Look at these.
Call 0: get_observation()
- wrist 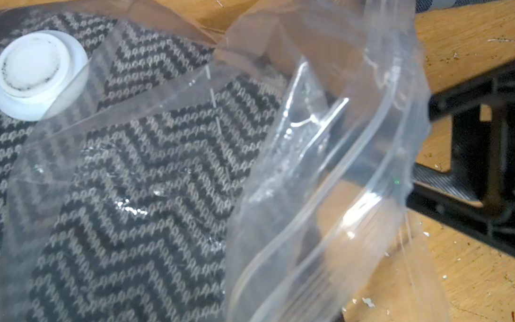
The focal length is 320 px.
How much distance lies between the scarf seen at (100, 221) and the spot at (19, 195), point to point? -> Approx. 0.041 m
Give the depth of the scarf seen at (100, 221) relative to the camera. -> Approx. 0.140 m
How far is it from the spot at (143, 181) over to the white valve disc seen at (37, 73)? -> Approx. 0.078 m
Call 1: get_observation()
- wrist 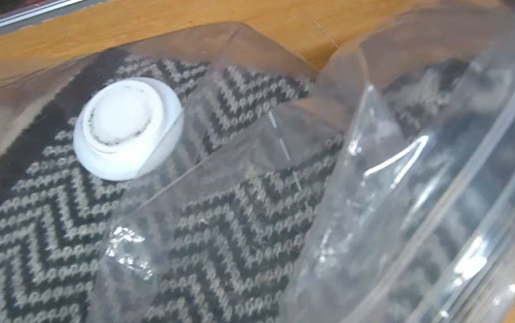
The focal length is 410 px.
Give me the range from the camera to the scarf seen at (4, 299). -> Approx. 0.164 m
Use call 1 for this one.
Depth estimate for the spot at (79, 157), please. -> Approx. 0.191 m
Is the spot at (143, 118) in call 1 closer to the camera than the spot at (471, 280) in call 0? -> Yes
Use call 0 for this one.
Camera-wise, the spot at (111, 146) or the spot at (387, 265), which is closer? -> The spot at (111, 146)
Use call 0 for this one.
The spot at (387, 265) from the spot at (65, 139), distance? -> Approx. 0.274 m
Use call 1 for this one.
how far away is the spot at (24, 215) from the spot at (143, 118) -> Approx. 0.067 m
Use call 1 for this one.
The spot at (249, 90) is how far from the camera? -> Approx. 0.202 m
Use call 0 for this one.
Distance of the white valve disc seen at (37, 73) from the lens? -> Approx. 0.150 m
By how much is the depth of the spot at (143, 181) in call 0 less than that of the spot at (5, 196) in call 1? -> 0.043 m
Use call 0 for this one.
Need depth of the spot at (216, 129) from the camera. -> Approx. 0.157 m
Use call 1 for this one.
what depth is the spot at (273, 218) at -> Approx. 0.162 m
